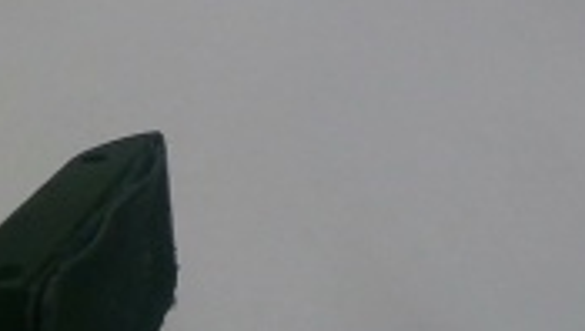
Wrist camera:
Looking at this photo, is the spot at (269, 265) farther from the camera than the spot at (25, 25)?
Nope.

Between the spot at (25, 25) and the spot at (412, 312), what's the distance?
16.9 cm.

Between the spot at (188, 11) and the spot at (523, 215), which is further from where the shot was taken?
The spot at (188, 11).

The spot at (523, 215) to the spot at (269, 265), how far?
9.3 cm.

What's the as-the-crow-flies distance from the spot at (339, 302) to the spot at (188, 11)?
14.6 cm.

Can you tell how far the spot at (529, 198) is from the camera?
25.0 cm.

